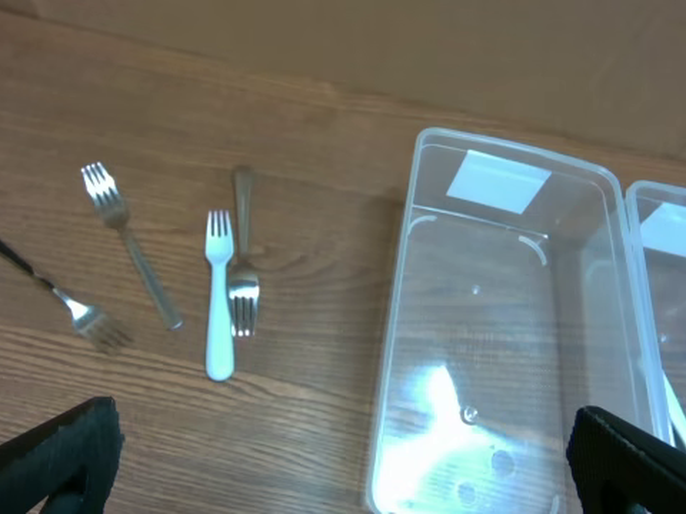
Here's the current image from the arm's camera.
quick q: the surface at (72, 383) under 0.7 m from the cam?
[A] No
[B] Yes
B
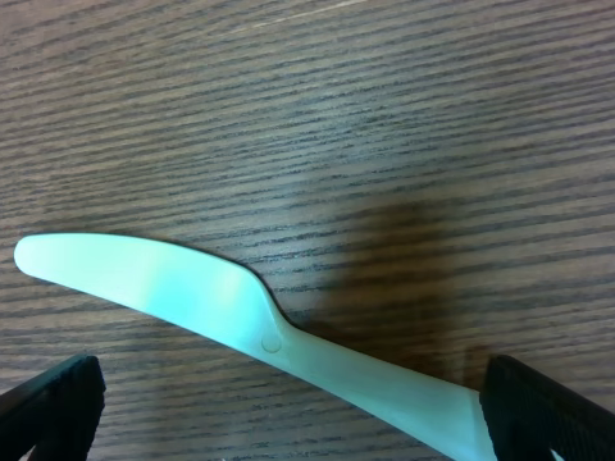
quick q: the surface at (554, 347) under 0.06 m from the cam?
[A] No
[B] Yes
A
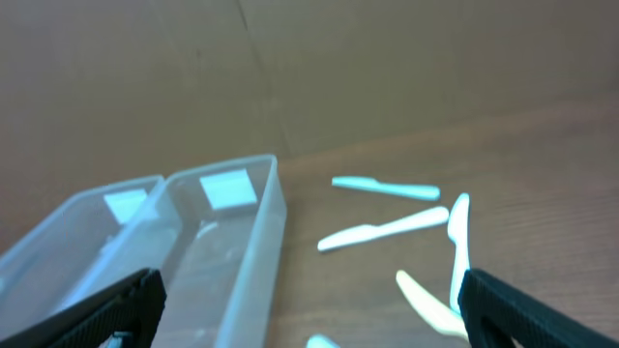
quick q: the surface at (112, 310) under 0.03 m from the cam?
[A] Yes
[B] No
B
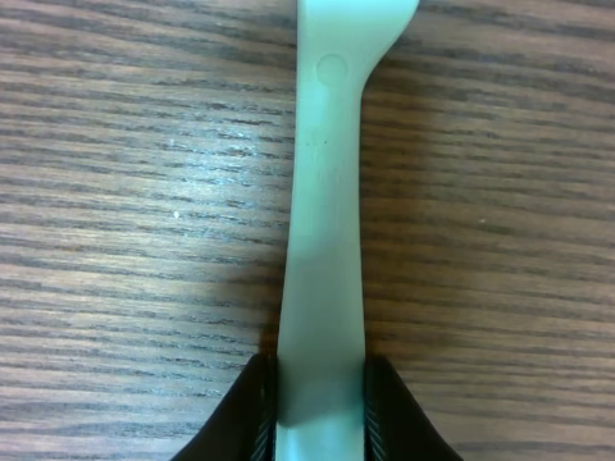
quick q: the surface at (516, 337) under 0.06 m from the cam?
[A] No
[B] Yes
A
